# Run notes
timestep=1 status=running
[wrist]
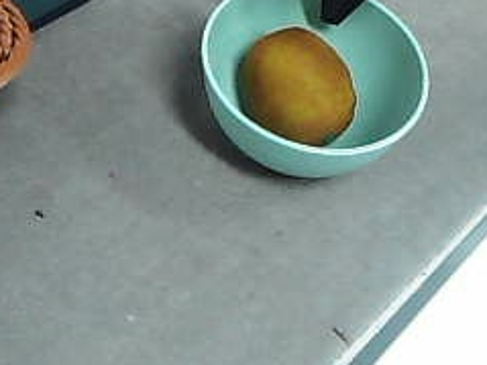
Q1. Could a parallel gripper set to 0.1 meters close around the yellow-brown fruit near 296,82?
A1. yes

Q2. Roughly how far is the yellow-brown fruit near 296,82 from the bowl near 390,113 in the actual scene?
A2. about 0.054 meters

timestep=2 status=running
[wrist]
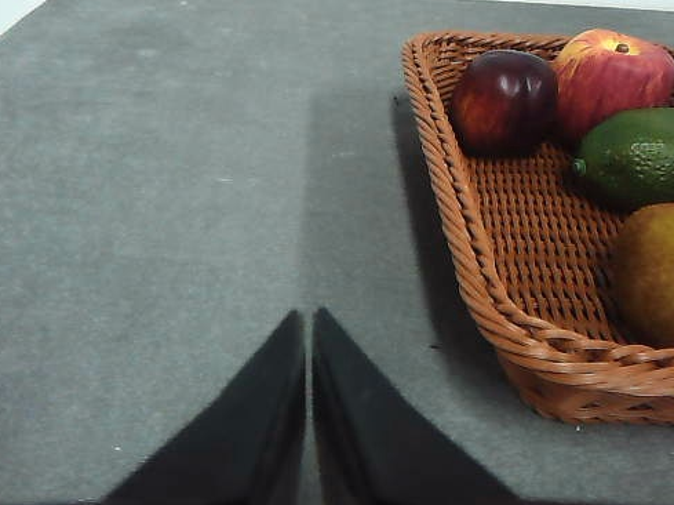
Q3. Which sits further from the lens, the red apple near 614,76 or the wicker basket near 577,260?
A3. the red apple

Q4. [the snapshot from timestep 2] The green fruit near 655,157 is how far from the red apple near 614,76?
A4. about 0.061 meters

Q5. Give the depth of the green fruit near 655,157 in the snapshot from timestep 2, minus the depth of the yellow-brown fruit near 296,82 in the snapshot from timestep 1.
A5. -0.165 meters

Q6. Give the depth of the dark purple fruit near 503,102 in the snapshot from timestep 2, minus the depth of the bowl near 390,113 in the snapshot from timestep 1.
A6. -0.134 meters

